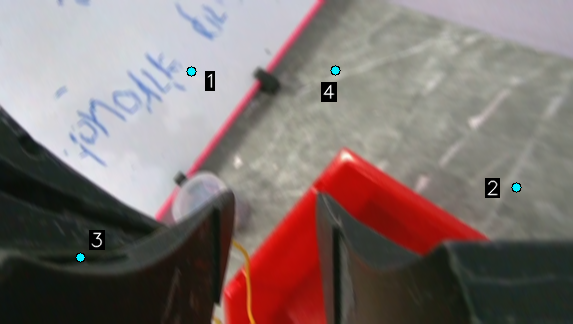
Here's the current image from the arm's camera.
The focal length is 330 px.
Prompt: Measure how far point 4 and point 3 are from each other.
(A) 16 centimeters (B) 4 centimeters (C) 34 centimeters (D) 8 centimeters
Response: C

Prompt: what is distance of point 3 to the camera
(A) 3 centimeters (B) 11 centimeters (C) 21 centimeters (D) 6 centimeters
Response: B

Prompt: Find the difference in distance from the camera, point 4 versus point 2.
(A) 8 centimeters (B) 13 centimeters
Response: B

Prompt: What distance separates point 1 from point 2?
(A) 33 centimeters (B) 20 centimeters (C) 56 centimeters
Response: A

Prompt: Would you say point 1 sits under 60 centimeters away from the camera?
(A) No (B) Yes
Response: B

